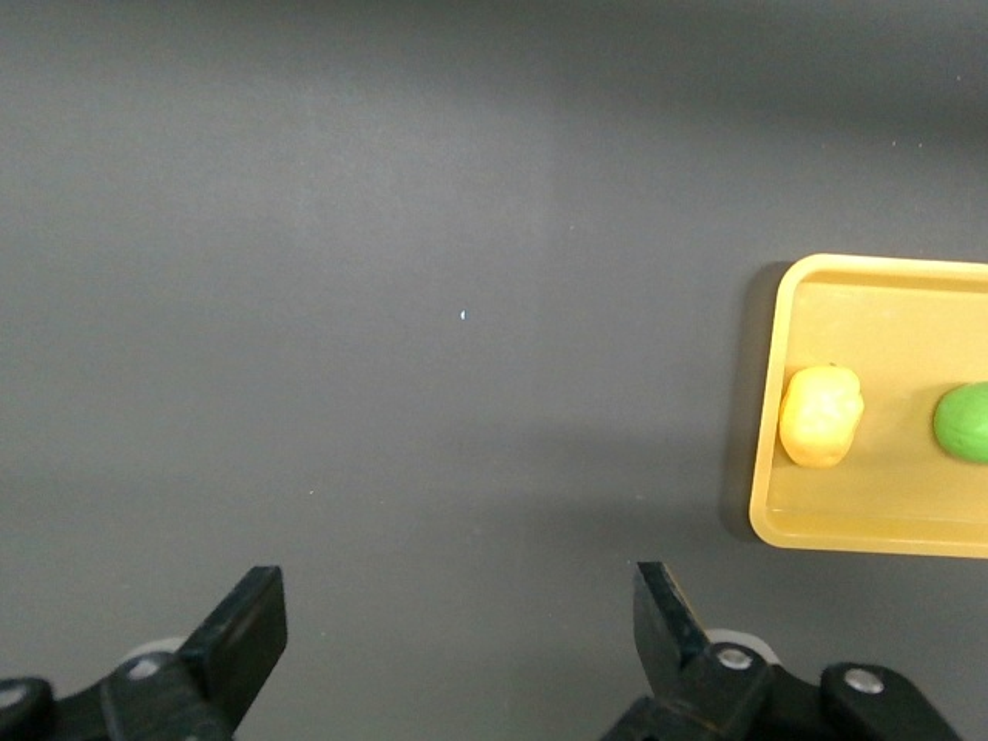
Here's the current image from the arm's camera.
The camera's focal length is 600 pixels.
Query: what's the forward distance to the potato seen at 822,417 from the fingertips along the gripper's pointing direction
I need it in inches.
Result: 12.8 inches from the fingertips.
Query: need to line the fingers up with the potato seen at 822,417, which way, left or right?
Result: For the potato seen at 822,417, it's right.
